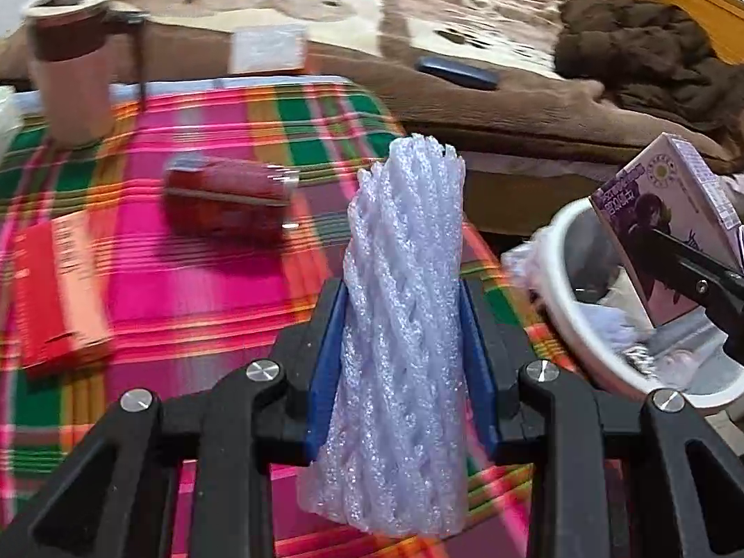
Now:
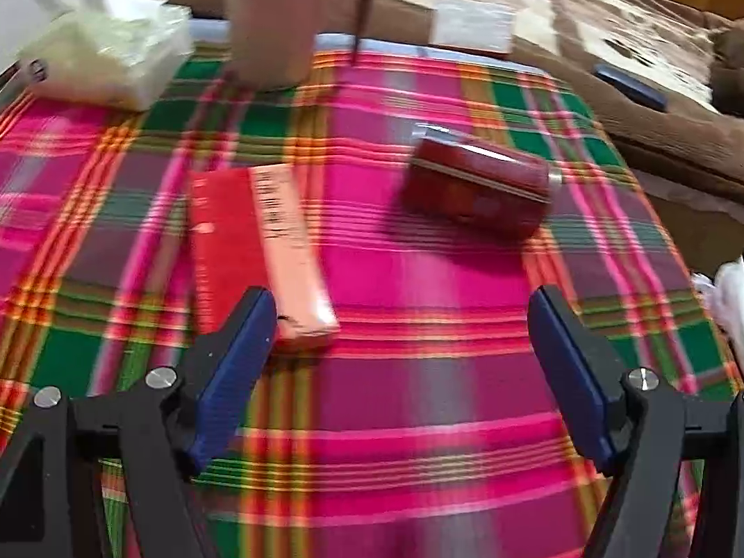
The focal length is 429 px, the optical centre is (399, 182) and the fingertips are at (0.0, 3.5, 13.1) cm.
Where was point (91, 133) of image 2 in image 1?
out of view
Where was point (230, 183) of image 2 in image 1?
[39, 234]
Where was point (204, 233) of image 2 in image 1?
[21, 278]
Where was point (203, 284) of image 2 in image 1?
[21, 319]
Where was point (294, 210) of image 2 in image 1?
[84, 248]
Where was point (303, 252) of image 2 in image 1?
[87, 281]
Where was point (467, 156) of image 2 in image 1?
[210, 178]
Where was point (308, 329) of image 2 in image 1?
[87, 342]
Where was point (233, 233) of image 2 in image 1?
[41, 275]
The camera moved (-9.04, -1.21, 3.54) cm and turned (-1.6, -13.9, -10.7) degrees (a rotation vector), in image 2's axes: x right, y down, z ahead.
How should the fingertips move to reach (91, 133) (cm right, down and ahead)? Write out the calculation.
Same point in image 1: out of view, so can't triangulate
Depth by eye ~ 25.0 cm
Right of the camera ~ -22.3 cm
Down from the camera ~ -3.6 cm
From the fingertips = (right, down, depth) - fingertips = (-22.3, -3.6, 25.0) - (0.0, 3.5, 13.1) = (-22.3, -7.1, 11.9) cm
Between the fingers? no
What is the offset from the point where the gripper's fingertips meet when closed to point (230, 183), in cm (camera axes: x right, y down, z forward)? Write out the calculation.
Same point in image 1: (39, 234)
Lens distortion: too large to triangulate
Depth by eye ~ 22.4 cm
Right of the camera ~ -9.4 cm
Down from the camera ~ 0.0 cm
From the fingertips = (right, down, depth) - fingertips = (-9.4, 0.0, 22.4) - (0.0, 3.5, 13.1) = (-9.4, -3.5, 9.3) cm
Between the fingers? no
